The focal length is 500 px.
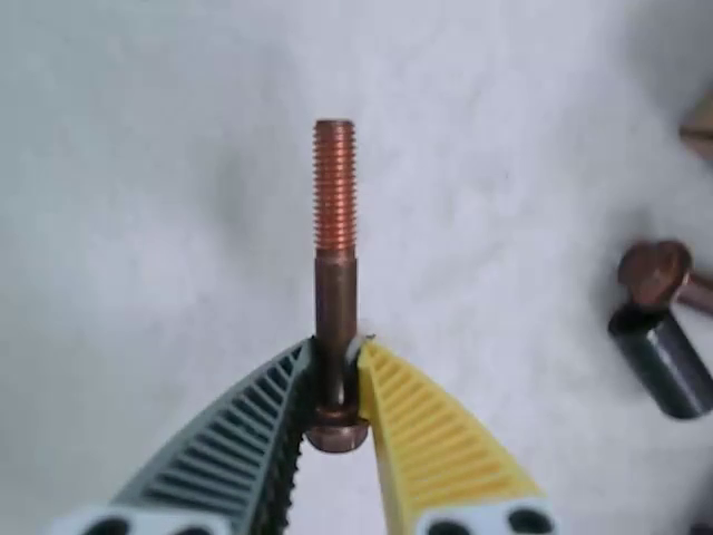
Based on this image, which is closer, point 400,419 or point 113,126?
point 400,419

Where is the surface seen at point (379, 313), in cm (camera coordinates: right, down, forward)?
(0.7, 1.5, 16.1)

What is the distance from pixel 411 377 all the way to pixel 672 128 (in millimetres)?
110

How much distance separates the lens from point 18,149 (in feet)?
0.49

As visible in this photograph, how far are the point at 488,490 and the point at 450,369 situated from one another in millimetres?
81

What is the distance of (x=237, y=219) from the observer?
0.505 ft

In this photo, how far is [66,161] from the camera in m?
0.15

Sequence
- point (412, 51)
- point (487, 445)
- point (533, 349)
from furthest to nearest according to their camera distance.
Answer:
point (533, 349), point (412, 51), point (487, 445)

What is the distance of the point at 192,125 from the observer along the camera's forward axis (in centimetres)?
14.8

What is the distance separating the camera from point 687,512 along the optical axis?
0.586ft

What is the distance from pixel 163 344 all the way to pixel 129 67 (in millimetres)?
84

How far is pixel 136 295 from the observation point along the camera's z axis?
159 mm

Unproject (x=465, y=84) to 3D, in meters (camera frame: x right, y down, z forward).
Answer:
(0.031, -0.053, 0.146)

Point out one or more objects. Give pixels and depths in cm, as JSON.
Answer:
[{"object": "bolt", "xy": [335, 213], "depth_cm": 10.9}]

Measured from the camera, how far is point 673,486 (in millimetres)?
176

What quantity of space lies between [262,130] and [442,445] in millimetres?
101

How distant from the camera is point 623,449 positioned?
173 mm

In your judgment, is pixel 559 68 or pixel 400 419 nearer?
pixel 400 419
